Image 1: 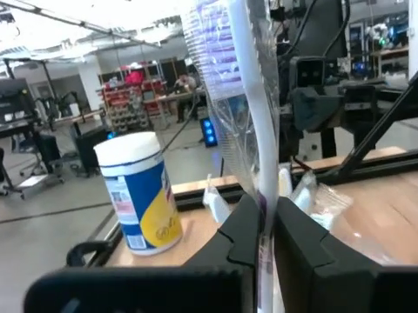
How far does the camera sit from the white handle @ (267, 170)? approximately 98 mm
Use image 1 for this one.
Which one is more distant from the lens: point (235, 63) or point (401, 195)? point (401, 195)
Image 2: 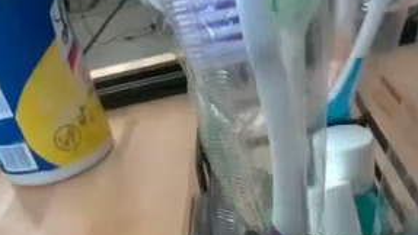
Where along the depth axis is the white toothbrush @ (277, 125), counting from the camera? approximately 97 mm
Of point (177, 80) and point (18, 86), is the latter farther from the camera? no
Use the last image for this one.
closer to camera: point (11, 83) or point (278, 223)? point (278, 223)
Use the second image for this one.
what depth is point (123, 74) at approximately 707 mm
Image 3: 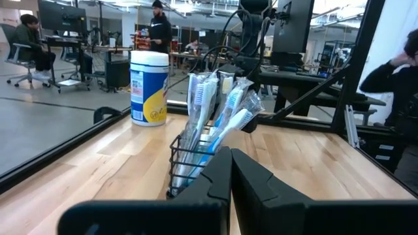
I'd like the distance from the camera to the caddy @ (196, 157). approximately 386 mm
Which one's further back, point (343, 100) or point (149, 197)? point (343, 100)
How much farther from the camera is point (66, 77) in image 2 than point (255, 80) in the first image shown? 400 mm
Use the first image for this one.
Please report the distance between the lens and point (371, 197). approximately 669 mm
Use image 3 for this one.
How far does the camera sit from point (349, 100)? approximately 811 mm
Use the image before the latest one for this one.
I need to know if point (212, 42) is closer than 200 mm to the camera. yes
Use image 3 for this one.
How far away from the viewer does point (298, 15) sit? approximately 1213 mm
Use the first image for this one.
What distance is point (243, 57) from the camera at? approximately 96 mm
